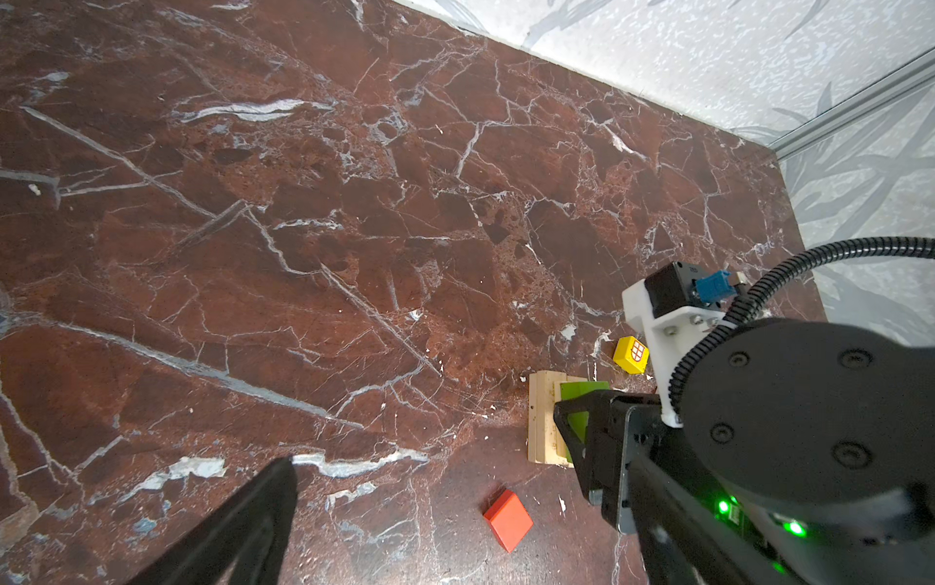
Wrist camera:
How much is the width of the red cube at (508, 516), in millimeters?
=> around 36 mm
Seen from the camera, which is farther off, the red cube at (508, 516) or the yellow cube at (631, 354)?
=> the yellow cube
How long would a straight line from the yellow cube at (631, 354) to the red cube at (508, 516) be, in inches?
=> around 8.1 in
